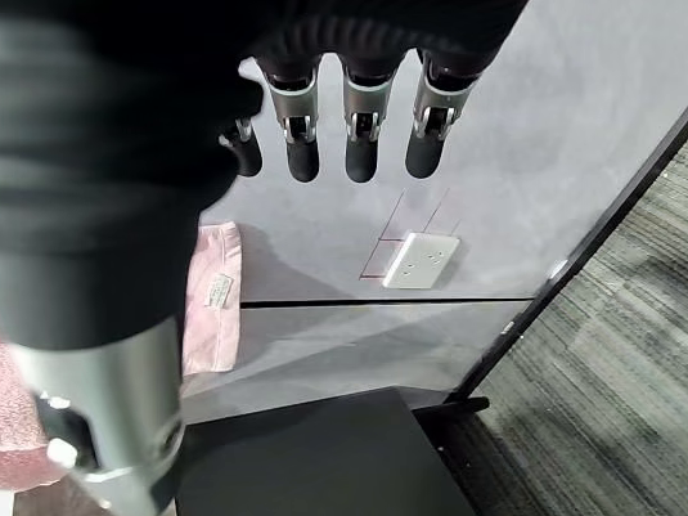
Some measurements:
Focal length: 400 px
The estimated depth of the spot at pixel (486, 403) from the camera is eighty-seven centimetres.
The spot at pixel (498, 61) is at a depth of forty centimetres.
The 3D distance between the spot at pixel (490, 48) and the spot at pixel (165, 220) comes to eight centimetres.
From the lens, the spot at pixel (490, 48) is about ten centimetres away.
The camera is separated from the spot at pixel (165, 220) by six centimetres.
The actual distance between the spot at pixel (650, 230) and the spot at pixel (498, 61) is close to forty-eight centimetres.
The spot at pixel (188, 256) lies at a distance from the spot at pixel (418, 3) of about six centimetres.
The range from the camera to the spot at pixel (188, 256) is seven centimetres.
